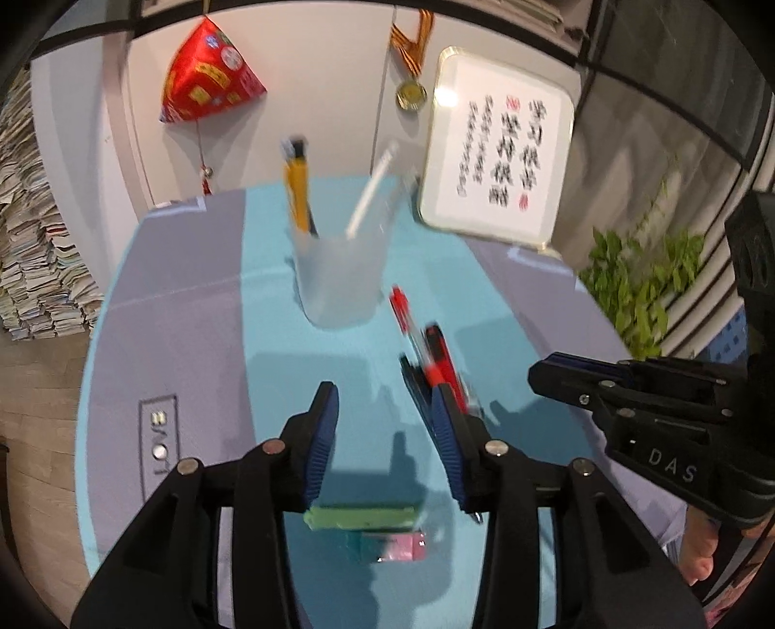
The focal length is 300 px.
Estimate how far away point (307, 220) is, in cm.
17.8
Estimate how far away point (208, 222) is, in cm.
31.0
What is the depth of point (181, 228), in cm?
29.9
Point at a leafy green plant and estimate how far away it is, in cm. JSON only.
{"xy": [633, 317], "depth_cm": 52.4}
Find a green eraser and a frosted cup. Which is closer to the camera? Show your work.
Green eraser: at (345, 518), depth ≈ 14.7 cm
Frosted cup: at (340, 269), depth ≈ 19.1 cm
Depths: 14.7 < 19.1
Closer: green eraser
